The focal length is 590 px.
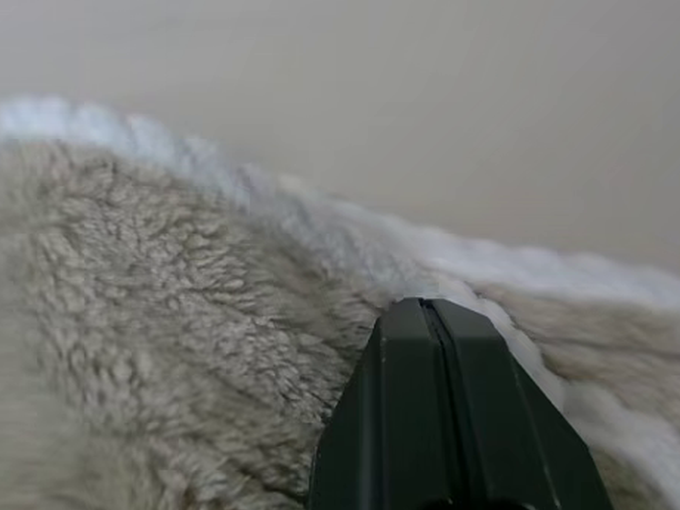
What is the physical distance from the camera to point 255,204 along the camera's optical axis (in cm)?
9.9

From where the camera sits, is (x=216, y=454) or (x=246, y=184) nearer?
(x=216, y=454)

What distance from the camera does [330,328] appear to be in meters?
0.09

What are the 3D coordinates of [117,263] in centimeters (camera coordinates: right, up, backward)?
(-3.3, -0.1, -8.7)

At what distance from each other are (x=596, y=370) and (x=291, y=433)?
0.05 metres

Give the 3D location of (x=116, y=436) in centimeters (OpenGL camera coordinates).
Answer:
(-2.8, -2.3, -7.4)

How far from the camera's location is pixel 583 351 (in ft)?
0.31

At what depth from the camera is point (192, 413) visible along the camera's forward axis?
2.94 inches

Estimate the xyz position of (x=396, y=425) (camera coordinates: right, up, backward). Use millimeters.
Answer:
(6, -18, -63)

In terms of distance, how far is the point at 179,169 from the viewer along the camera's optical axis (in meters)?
0.10

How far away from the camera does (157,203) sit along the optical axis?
0.304ft

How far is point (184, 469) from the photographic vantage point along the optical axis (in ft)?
0.23

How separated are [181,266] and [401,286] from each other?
0.04m

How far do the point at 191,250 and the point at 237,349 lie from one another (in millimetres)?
18

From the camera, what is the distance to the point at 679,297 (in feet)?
0.32

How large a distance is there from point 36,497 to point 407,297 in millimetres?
56

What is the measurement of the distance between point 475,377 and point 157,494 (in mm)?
40

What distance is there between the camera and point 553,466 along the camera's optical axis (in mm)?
60

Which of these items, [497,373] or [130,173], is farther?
[130,173]

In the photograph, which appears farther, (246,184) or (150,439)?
(246,184)
